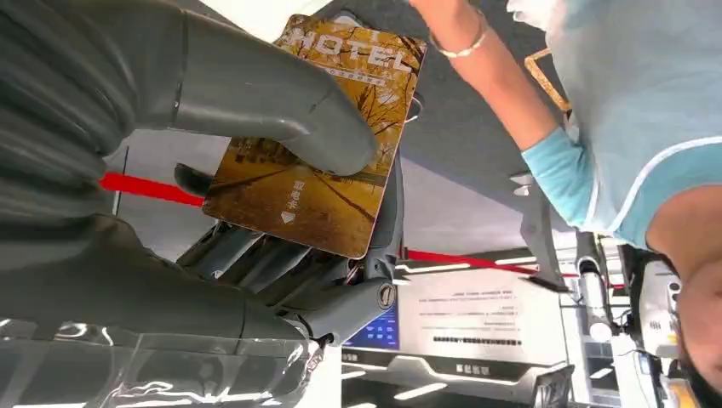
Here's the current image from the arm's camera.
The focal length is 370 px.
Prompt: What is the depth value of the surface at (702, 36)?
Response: 19.0 inches

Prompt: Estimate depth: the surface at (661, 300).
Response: 61.0 inches

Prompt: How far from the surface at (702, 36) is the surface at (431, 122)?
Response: 75.5 inches

